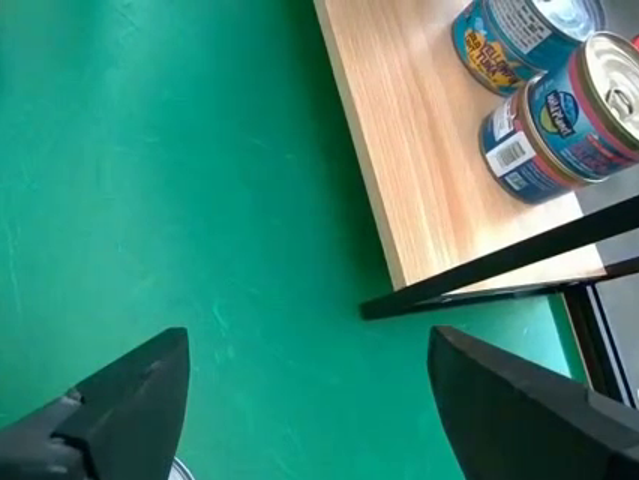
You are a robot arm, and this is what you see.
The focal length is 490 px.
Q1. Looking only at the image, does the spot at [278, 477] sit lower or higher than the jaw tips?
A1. Lower.

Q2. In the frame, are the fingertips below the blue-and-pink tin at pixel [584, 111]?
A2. Yes.

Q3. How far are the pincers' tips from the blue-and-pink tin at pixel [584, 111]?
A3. About 276mm.

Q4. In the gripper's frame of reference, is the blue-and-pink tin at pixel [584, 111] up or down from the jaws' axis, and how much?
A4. Up by 42mm.

